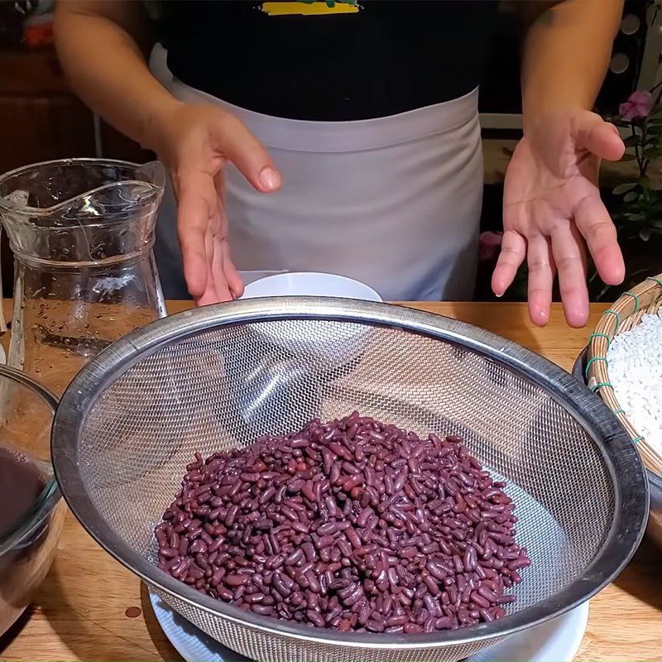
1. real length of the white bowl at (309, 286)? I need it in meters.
0.101 m.
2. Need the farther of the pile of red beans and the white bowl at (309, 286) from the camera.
The white bowl.
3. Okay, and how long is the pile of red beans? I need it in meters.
0.202 m.
